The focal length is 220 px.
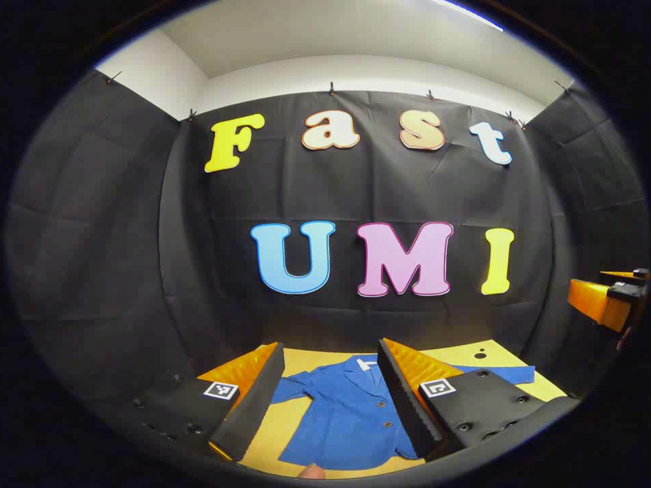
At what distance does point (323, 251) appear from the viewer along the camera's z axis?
0.842 m

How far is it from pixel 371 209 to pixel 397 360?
761 millimetres

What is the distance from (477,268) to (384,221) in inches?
17.37

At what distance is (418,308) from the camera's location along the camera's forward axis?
77.4cm

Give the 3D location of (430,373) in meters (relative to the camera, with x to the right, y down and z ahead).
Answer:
(0.052, 0.073, 0.081)

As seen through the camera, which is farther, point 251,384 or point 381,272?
point 381,272

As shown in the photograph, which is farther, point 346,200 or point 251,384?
point 346,200

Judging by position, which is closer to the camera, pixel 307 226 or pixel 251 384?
pixel 251 384

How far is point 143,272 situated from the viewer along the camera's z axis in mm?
675

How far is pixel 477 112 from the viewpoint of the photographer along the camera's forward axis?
67.3 centimetres

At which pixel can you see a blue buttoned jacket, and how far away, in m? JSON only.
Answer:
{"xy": [345, 413], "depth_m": 0.422}

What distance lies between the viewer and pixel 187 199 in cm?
88.9

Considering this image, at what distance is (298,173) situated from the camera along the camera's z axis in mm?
841

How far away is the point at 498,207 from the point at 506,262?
0.880 ft

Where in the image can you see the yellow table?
[274,434]

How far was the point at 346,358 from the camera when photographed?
0.819m

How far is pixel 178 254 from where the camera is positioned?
84.1cm

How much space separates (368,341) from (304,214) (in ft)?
2.197

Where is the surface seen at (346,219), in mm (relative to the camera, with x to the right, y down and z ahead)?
(80, -109, 833)
